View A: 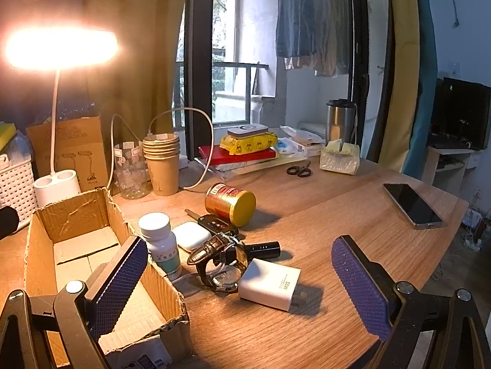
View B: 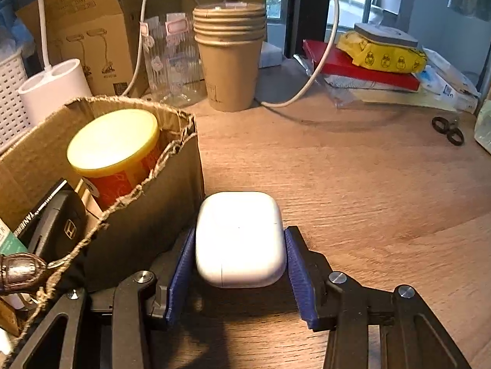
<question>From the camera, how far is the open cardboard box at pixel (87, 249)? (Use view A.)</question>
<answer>28.1 centimeters</answer>
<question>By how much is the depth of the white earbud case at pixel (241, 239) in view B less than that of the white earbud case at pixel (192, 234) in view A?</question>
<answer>20.8 centimeters</answer>
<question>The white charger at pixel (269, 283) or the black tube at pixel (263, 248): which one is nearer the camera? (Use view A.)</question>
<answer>the white charger</answer>
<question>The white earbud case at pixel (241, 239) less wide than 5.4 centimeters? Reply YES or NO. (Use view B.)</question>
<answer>YES</answer>
